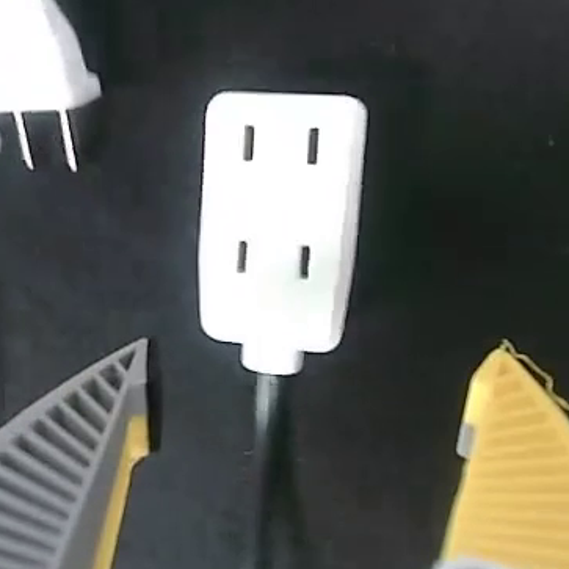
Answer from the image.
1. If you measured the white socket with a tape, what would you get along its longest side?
5.7cm
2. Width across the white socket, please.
3.0cm
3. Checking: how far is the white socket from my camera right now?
13.6cm
